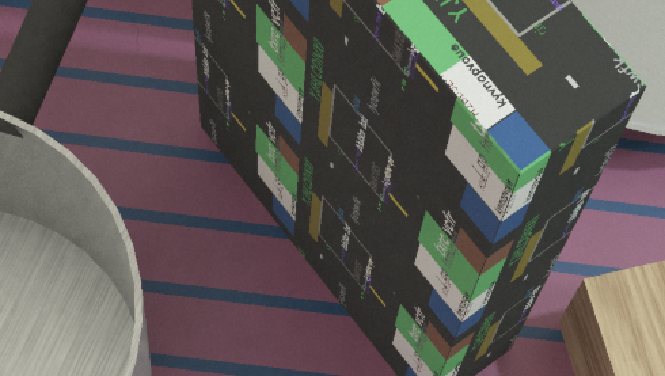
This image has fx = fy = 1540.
- I need to know if the spot at pixel <72, 306> is closer than 100 centimeters to the camera. Yes or no?
= yes
- Who's closer to the camera, the spot at pixel <143, 356> or the box at <405, 110>?
= box at <405, 110>
- How much is the distance from the spot at pixel <99, 239> to the spot at pixel <414, 3> (cm)? Just the number.
= 27.2
- At what distance from the camera does the spot at pixel <79, 245> appear (cm)? Just the number.
= 76.8
